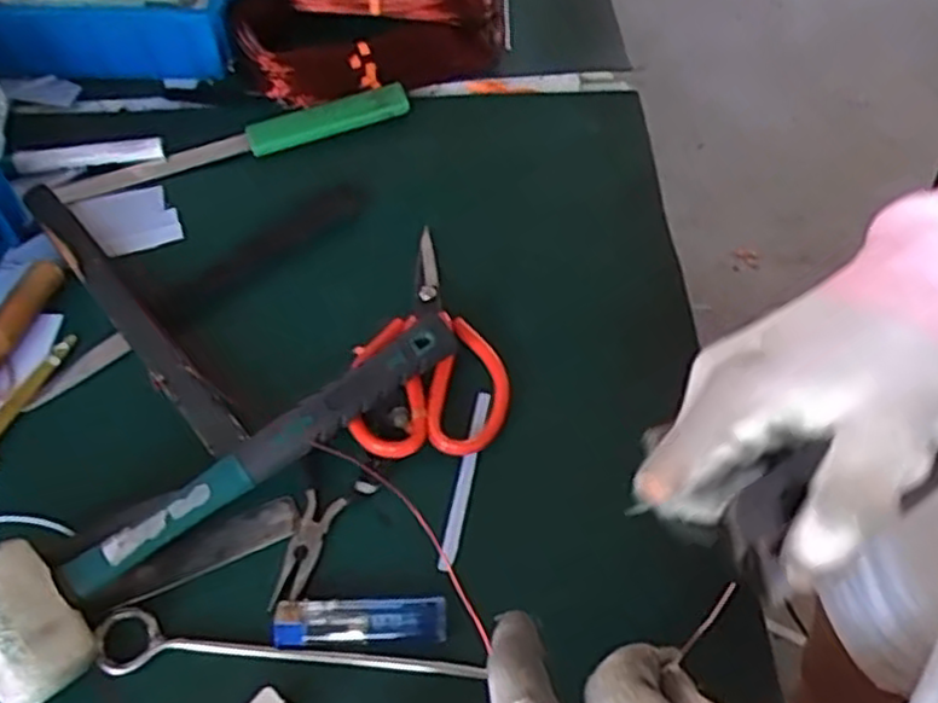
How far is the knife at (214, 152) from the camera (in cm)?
60.6
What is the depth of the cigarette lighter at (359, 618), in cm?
43.2
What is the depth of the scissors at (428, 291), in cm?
51.7
